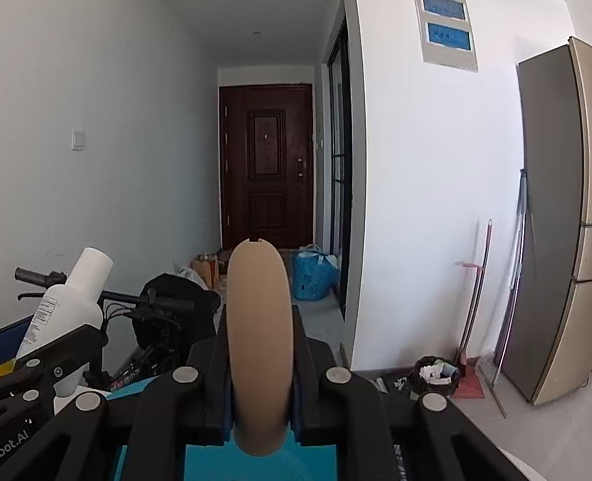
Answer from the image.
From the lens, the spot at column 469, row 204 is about 1.38 metres away.
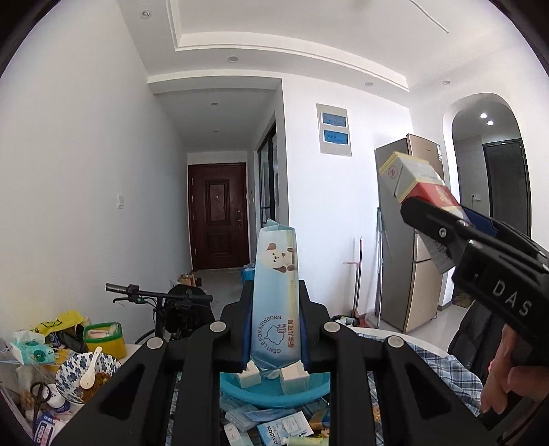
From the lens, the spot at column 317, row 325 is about 0.08 metres away.
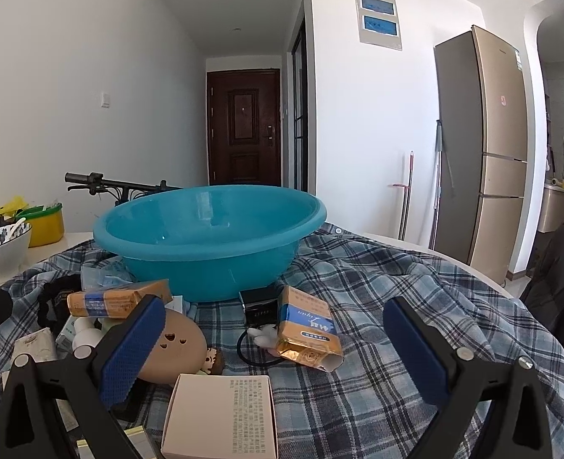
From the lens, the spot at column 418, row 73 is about 1.33 metres away.
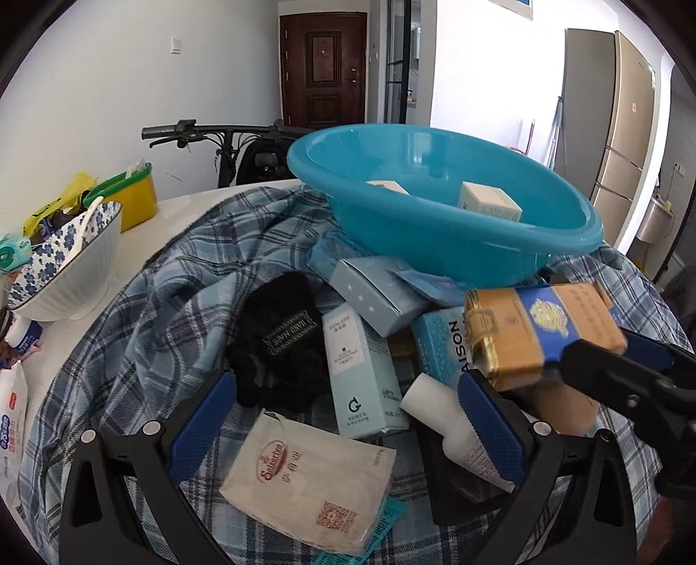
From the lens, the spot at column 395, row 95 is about 2.15 metres away.
